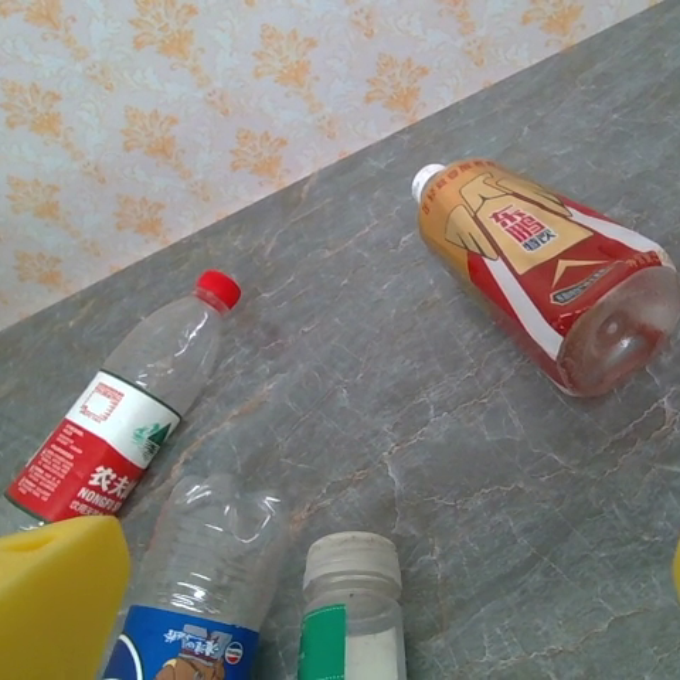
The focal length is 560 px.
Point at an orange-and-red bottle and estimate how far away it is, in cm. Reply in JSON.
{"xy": [550, 269], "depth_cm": 24.1}
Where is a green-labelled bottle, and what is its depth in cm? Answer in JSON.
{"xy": [352, 609], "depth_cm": 20.9}
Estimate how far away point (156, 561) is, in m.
0.247
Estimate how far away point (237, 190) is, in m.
0.539
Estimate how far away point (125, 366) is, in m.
0.354
